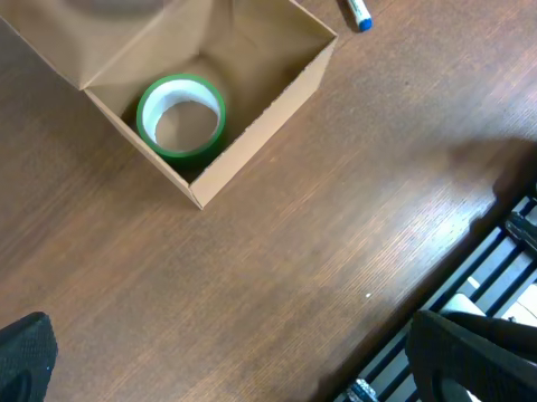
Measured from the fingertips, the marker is 43.3 cm away.
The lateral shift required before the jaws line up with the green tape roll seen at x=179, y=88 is 6.0 cm left.
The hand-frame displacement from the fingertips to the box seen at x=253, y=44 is 2.1 cm right, 5.1 cm up and 39.6 cm forward.
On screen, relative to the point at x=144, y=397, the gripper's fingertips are higher.
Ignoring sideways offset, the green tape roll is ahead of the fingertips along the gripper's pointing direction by 32.7 cm.
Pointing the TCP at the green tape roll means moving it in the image up.
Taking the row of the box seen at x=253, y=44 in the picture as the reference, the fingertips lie below it.
